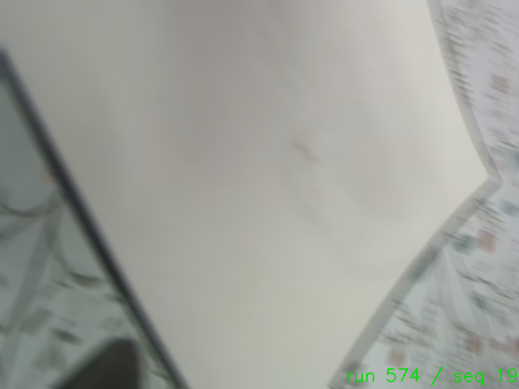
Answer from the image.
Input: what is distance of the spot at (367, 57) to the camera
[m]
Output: 0.216
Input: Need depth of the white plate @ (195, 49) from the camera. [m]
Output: 0.163
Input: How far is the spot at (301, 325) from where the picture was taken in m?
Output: 0.199
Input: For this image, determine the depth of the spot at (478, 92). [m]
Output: 0.324
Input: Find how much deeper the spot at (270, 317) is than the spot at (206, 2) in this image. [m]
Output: 0.026
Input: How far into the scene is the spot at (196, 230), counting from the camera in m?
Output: 0.169
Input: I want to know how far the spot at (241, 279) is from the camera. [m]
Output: 0.181
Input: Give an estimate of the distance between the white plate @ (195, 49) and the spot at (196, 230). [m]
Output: 0.061
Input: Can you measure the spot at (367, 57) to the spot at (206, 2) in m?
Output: 0.092
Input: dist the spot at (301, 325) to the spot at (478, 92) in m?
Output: 0.237
